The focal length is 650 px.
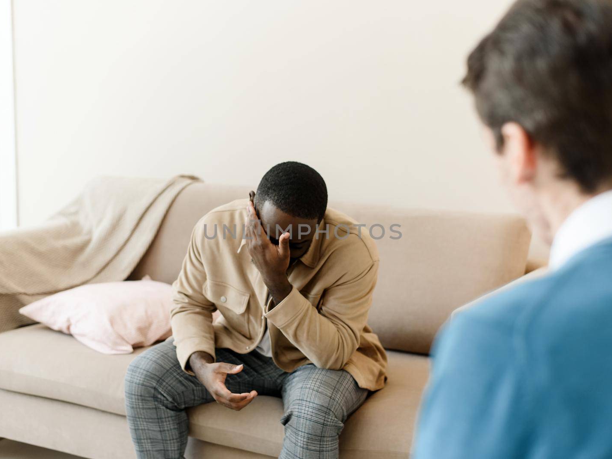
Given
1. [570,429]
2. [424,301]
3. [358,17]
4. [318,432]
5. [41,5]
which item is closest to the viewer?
[570,429]

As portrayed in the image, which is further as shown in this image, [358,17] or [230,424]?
[358,17]

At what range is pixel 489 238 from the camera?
6.88 feet

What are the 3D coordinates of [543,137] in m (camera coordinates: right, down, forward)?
(0.20, -0.08, 0.57)

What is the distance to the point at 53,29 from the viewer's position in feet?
9.92

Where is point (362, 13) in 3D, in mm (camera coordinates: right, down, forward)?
(213, -823, 2488)

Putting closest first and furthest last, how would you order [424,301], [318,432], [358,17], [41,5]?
1. [318,432]
2. [424,301]
3. [358,17]
4. [41,5]

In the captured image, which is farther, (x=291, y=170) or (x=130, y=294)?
(x=130, y=294)

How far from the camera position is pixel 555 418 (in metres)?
0.47

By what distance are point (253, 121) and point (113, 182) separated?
624 mm

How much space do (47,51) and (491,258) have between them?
7.38 feet

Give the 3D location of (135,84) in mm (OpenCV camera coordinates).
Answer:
(-762, -650, 2916)

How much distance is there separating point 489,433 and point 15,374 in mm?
1813

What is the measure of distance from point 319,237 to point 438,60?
3.51 feet

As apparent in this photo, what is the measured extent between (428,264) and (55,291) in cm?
132

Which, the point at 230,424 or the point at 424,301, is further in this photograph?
the point at 424,301

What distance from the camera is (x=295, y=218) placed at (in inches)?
58.8

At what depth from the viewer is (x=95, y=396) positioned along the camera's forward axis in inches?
73.3

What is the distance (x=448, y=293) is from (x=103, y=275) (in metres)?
1.26

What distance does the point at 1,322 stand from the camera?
2.22 metres

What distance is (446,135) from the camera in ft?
8.00

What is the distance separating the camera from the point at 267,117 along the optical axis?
8.88 ft

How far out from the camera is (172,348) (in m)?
1.80
